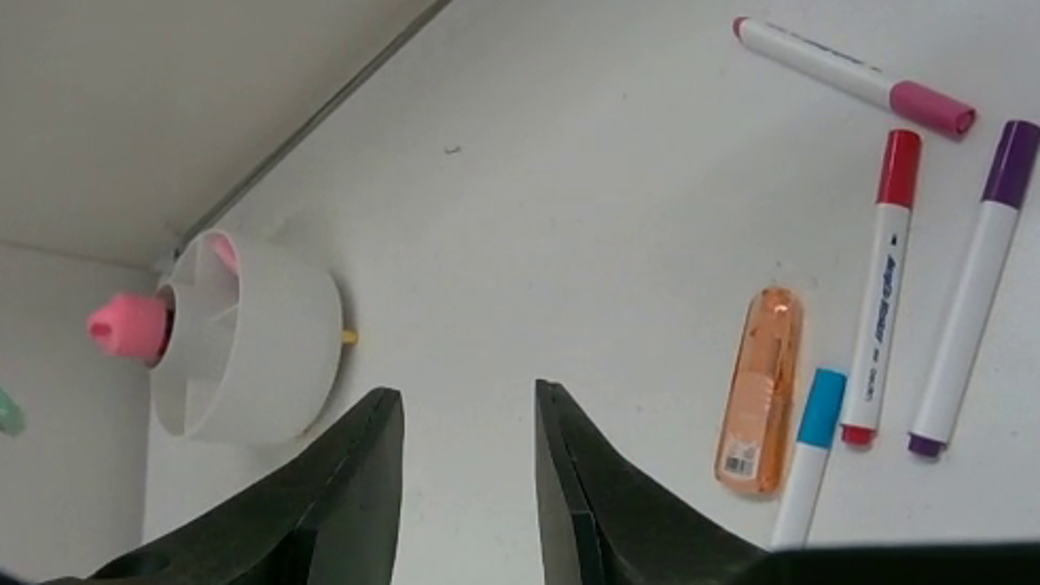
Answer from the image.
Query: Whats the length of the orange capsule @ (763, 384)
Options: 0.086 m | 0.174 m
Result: 0.086 m
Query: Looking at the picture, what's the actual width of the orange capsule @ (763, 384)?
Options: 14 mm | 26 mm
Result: 26 mm
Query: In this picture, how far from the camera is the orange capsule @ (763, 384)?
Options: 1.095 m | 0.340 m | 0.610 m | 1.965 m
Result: 0.340 m
